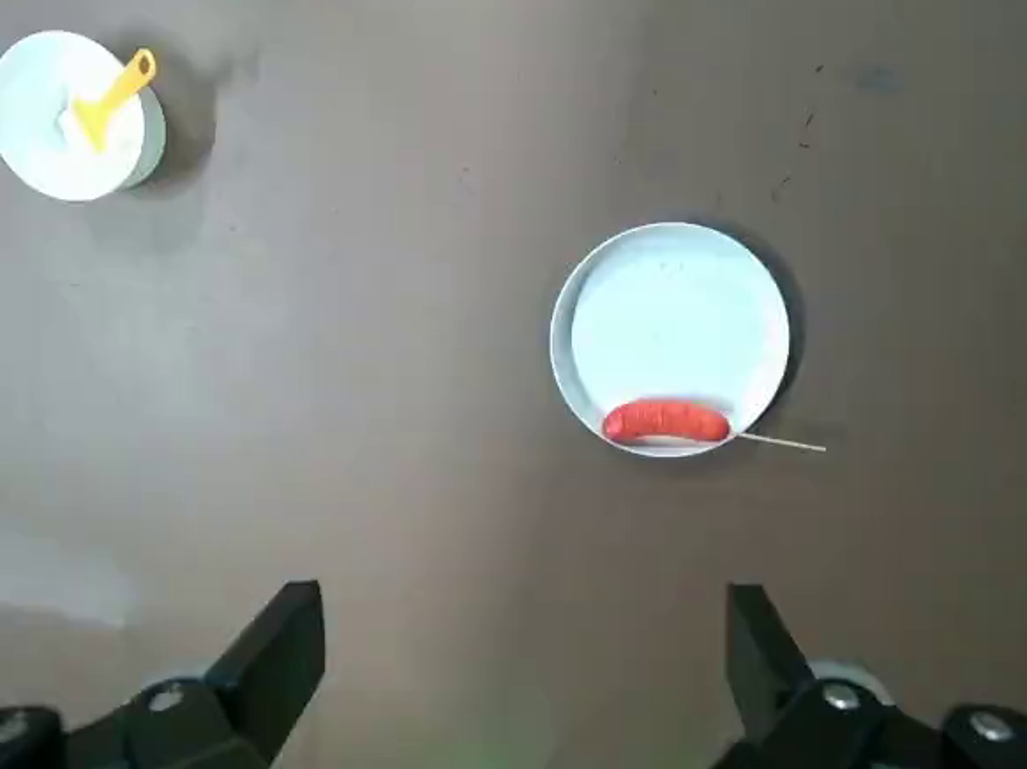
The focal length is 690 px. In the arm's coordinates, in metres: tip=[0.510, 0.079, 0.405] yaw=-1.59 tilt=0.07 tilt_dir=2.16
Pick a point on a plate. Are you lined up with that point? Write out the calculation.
Plate: at (671, 323)
Going straight down, the gripper lands at: (588, 340)
Offset right in the picture ≈ 0.066 m
Offset up in the picture ≈ 0.014 m
Picture right, in the arm's axes = (cos(yaw), sin(yaw)) = (cos(-1.59), sin(-1.59)) = (-0.019, -1.000)
Picture up, in the arm's axes = (-sin(yaw), cos(yaw)) = (1.000, -0.019)
Move = offset right × picture right + offset up × picture up = 0.066 × (-0.019, -1.000) + 0.014 × (1.000, -0.019) = (0.013, -0.066) m
New position = tip + move = (0.510, 0.079) + (0.013, -0.066) = (0.523, 0.013) m
Distance to move = √(0.013² + (-0.066)²) = 0.067 m
Lined up (within 0.02 m)? 0.067 ≥ 0.02, so no
